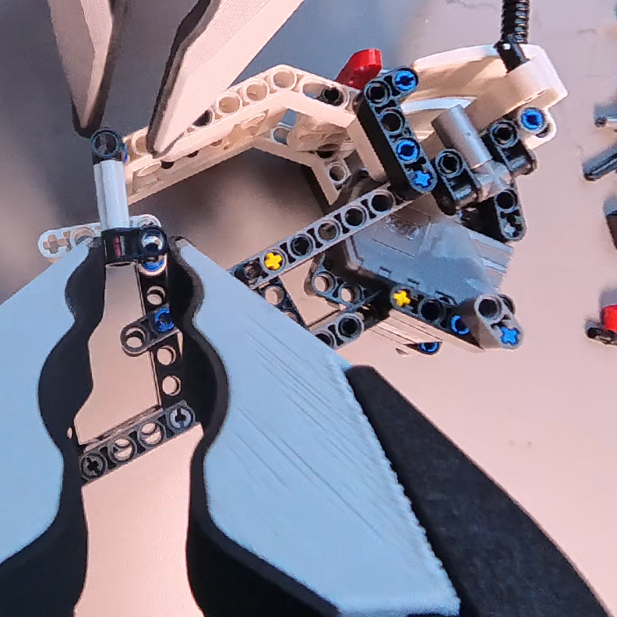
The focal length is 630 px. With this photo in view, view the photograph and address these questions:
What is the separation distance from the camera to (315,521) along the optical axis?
2.96 inches

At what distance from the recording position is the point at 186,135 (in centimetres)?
15.5

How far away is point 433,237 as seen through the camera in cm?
18.1

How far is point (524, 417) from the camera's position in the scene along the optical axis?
28.3 cm

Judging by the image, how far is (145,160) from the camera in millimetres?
156

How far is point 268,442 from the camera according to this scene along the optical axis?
84mm

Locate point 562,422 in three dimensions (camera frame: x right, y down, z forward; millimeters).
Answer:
(94, 46, 291)

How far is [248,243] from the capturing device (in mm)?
220

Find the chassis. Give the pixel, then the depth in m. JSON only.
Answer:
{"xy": [407, 259], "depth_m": 0.178}

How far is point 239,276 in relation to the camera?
15.9cm
